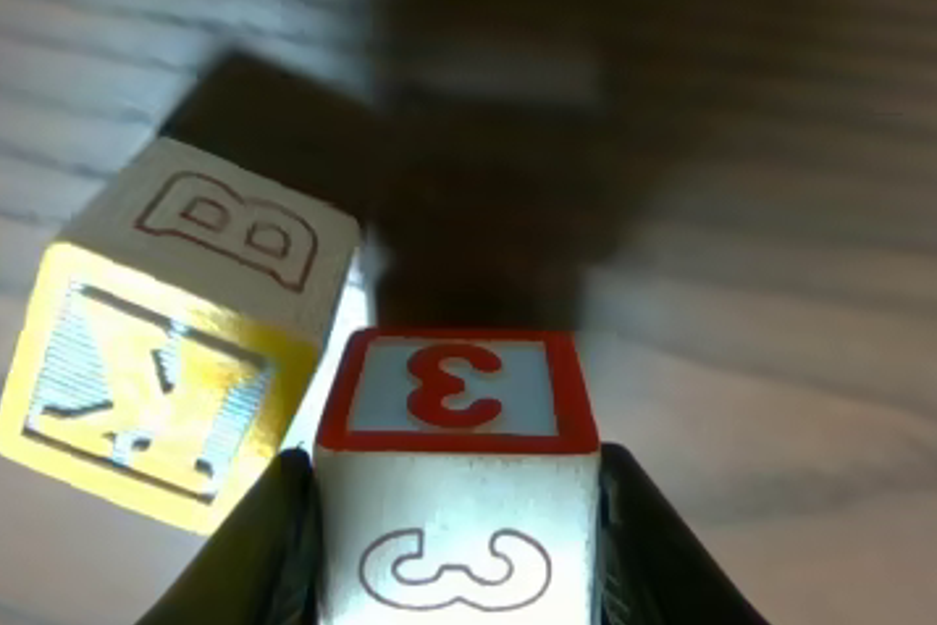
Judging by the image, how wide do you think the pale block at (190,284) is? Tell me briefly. I'd say 3.0 centimetres.
